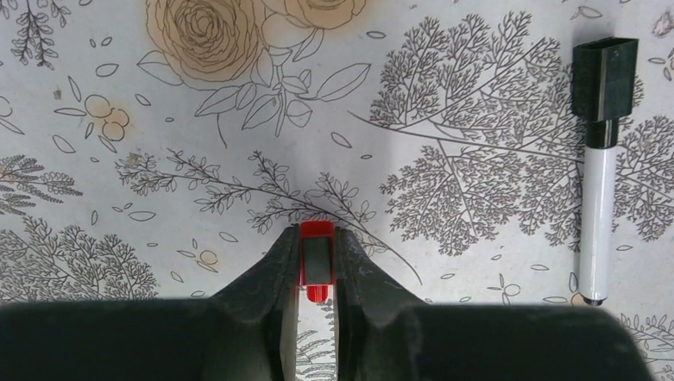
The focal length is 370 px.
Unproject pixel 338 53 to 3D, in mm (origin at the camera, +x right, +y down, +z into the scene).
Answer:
(0, -45, 123)

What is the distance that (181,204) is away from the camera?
0.147 m

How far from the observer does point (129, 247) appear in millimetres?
156

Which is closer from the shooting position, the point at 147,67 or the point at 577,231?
the point at 147,67

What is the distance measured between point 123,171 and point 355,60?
97 millimetres

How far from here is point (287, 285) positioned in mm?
86

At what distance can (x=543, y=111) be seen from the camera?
12.9 centimetres

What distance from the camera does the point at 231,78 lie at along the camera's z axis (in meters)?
0.126

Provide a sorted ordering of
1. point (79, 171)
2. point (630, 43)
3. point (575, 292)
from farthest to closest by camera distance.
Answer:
1. point (575, 292)
2. point (79, 171)
3. point (630, 43)

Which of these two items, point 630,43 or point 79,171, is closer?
point 630,43

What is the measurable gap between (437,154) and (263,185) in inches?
2.60

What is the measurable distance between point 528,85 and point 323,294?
0.356 feet

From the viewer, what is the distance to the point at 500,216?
0.147 metres

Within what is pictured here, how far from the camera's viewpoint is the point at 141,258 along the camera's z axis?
15.8 centimetres

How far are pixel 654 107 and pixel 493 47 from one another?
6.1 centimetres

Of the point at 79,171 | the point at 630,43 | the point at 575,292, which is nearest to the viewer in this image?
the point at 630,43

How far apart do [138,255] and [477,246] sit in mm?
143

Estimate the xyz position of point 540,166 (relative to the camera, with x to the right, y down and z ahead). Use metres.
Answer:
(0.075, -0.009, 0.138)

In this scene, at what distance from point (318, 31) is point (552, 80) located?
3.15 inches

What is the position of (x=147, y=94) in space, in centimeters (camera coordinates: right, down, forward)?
(-6.7, -3.4, 12.9)

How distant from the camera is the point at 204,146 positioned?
13.6 cm

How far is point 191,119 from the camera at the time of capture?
0.434 feet
